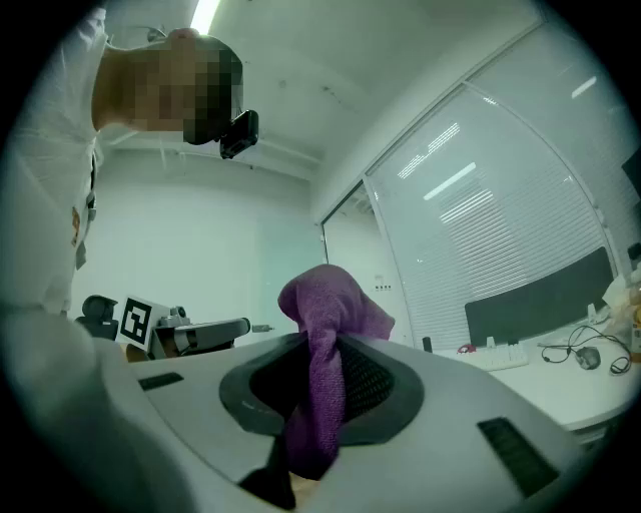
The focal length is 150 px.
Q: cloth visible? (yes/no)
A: yes
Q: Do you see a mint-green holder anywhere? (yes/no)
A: no
